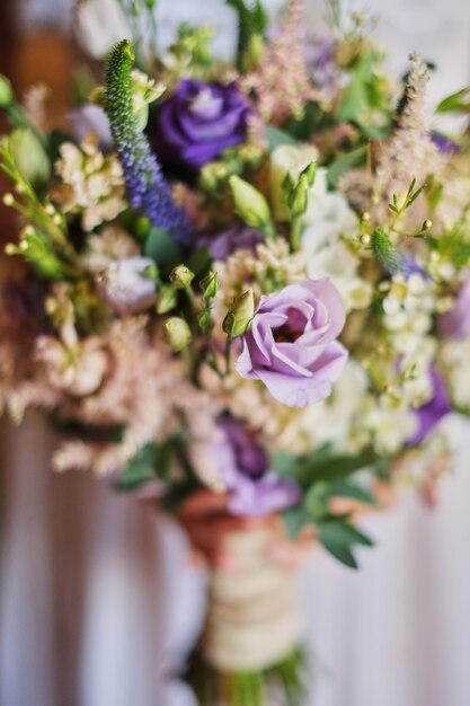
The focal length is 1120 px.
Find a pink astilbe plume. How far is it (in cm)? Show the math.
Location: (135, 400)
Edges: (65, 469), (173, 356)
Size in pixels = √((173 − 65)² + (469 − 356)²) = 156 px
Physical size ≈ 8.5 cm
Depth = focal length × physical size / size in pixels = 1120 × 8.5 / 156 = 61.0 cm
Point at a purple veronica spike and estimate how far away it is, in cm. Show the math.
Location: (139, 150)
Edges: (112, 51), (177, 240)
Size in pixels = √((177 − 112)² + (240 − 51)²) = 200 px
Physical size ≈ 9.5 cm
Depth = focal length × physical size / size in pixels = 1120 × 9.5 / 200 = 53.2 cm
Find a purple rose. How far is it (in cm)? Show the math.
Location: (296, 343)
Edges: (280, 400), (315, 280)
Size in pixels = √((315 − 280)² + (400 − 280)²) = 125 px
Physical size ≈ 5.5 cm
Depth = focal length × physical size / size in pixels = 1120 × 5.5 / 125 = 49.3 cm
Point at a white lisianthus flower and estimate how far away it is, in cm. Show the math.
Location: (334, 245)
Edges: (318, 170), (353, 308)
Size in pixels = √((353 − 318)² + (308 − 170)²) = 142 px
Physical size ≈ 7.1 cm
Depth = focal length × physical size / size in pixels = 1120 × 7.1 / 142 = 56.0 cm
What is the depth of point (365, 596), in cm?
91.0
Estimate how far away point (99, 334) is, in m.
0.611
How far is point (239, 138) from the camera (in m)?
0.581
